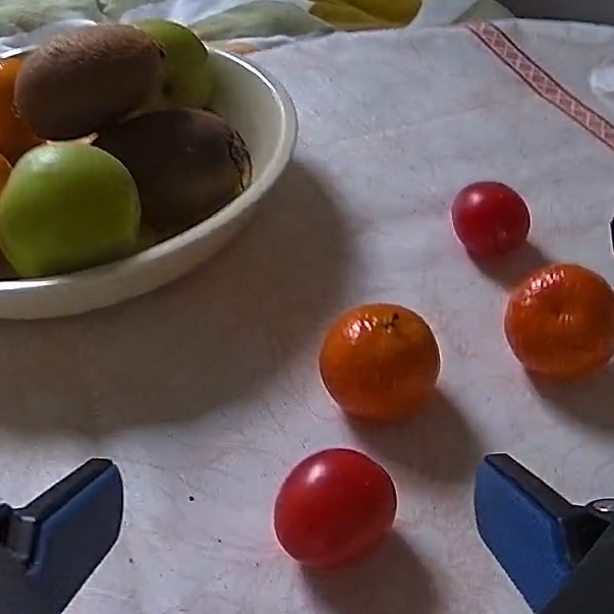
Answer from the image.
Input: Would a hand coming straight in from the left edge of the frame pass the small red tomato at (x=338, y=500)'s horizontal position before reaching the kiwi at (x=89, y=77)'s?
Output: No
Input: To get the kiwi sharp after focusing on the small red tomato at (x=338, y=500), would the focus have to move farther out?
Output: Yes
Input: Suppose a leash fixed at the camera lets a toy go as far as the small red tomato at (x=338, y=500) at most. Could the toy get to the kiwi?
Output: No
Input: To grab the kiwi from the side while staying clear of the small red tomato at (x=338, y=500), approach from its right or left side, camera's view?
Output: Left
